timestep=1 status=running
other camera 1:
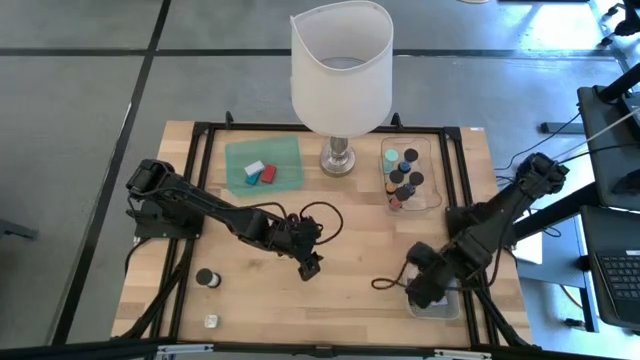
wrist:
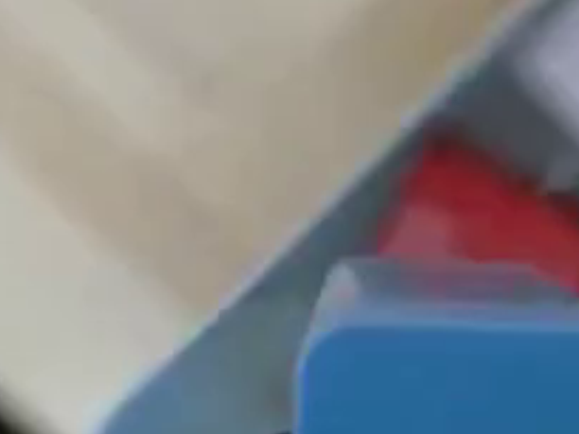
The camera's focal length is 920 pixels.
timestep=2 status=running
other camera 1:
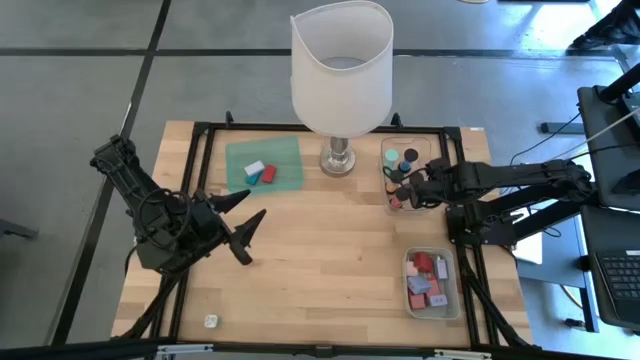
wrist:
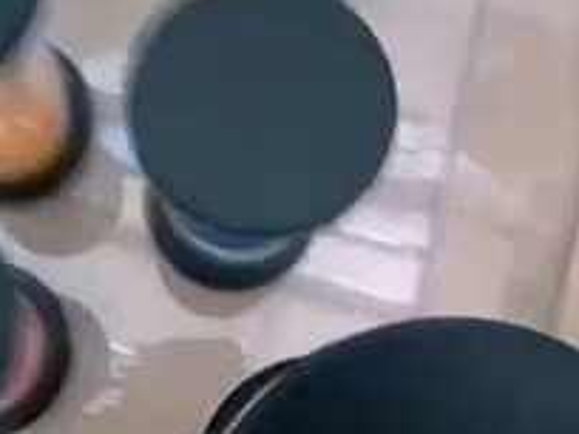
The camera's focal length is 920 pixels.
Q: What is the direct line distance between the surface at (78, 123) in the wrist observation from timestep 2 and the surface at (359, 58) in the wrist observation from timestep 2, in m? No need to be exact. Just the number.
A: 0.11
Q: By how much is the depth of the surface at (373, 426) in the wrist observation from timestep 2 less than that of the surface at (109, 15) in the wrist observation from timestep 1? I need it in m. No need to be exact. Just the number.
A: 0.16
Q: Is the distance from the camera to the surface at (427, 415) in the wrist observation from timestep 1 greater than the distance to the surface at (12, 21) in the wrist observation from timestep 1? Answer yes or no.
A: No.
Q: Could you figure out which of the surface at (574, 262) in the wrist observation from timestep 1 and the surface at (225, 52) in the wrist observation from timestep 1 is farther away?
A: surface at (225, 52) in the wrist observation from timestep 1
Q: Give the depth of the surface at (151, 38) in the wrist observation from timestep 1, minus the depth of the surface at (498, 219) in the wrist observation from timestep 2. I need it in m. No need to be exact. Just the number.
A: -0.04
